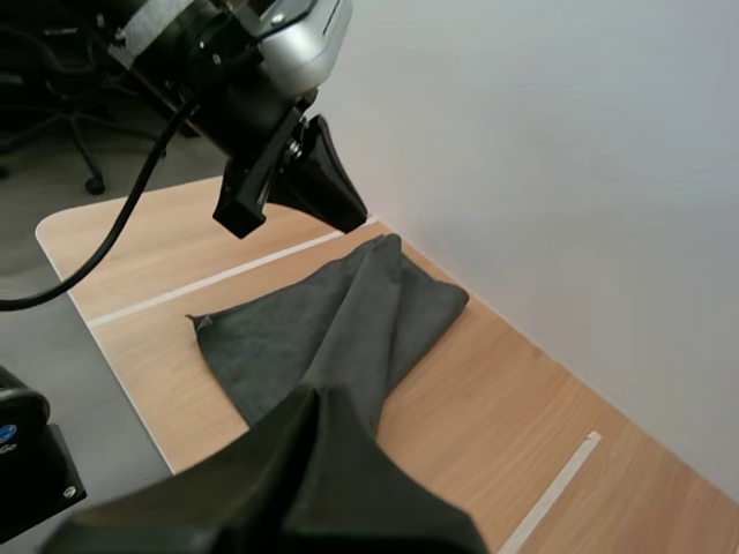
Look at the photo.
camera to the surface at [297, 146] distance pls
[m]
0.283 metres from the camera.
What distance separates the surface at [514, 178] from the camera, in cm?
54.7 centimetres or so.
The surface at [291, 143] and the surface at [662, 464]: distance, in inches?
Looks like 22.5 inches.
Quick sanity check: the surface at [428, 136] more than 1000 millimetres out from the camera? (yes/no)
no
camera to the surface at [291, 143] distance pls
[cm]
Roughly 27.7 centimetres from the viewpoint.
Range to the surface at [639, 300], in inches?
About 19.2 inches from the camera.
